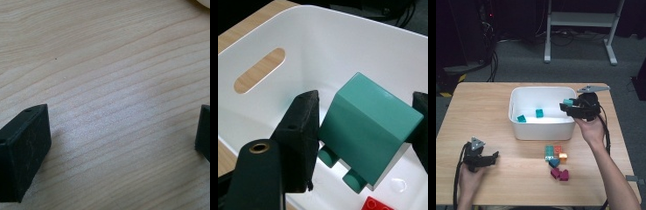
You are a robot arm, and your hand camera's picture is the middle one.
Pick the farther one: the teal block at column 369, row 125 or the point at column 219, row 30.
point at column 219, row 30
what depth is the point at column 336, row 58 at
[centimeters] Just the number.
32.0
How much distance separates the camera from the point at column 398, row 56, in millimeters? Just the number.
242
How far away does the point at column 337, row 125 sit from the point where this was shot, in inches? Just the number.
3.7
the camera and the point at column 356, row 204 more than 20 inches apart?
No
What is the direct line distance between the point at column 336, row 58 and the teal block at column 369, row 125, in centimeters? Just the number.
24.6
